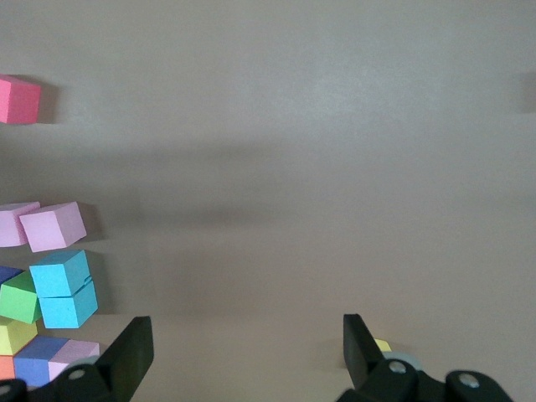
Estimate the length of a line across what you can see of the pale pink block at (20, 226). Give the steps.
Physical size ≈ 6.9 cm
Endpoints: (20, 203), (20, 244)
Size in the image = 244 − 203 = 41 px
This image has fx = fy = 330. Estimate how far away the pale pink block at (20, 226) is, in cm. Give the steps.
Distance from the camera = focal length × physical size ÷ size in the image = 330 × 6.9 ÷ 41 = 55.5 cm
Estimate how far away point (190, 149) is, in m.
0.531
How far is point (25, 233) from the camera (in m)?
0.529
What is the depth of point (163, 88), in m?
0.509
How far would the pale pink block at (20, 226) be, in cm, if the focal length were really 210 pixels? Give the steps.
Distance from the camera = focal length × physical size ÷ size in the image = 210 × 6.9 ÷ 41 = 35.3 cm
